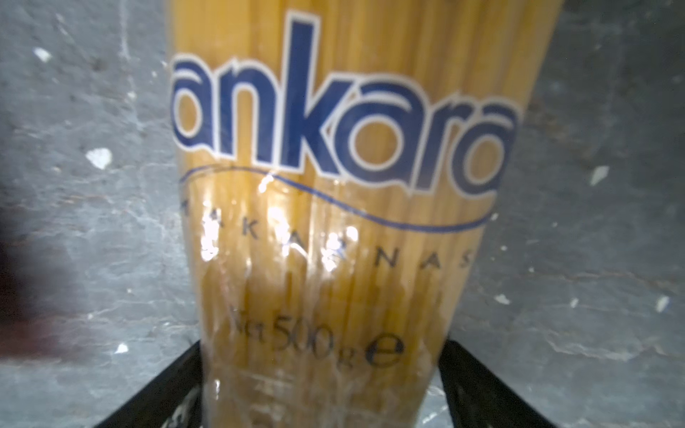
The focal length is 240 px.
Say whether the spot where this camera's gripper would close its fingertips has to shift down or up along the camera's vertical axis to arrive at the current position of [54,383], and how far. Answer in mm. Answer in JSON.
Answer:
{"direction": "down", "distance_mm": 17}

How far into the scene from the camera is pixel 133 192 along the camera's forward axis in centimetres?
7.7

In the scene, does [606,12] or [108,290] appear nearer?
[606,12]

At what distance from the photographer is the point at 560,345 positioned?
0.309 ft

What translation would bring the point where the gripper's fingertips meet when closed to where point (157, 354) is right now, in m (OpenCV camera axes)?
(-0.067, 0.003, 0.002)

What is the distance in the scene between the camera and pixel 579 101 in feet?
0.23

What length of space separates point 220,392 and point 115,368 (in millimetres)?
64

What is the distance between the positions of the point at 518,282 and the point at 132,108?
0.447 feet

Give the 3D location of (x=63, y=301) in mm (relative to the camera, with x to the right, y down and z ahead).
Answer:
(-99, 31, 90)

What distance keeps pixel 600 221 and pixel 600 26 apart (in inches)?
2.13

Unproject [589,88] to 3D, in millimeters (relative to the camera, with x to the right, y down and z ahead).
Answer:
(74, -33, 67)

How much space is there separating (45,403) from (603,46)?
0.24 meters

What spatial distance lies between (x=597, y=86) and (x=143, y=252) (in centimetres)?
14.8

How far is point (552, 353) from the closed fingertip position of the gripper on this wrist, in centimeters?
9.1

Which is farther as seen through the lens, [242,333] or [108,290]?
[108,290]

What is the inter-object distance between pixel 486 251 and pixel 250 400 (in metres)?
0.09

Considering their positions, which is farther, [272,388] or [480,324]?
[480,324]

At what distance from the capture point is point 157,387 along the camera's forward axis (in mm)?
68

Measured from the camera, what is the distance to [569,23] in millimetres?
63

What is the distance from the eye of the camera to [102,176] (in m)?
0.08

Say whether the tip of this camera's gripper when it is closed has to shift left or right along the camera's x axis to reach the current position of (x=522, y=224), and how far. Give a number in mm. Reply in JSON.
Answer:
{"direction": "right", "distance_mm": 66}

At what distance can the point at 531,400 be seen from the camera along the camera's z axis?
10.3 centimetres

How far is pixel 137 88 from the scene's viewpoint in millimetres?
68

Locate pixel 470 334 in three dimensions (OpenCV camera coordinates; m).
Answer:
(0.055, 0.044, 0.093)

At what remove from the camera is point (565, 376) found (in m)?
0.10
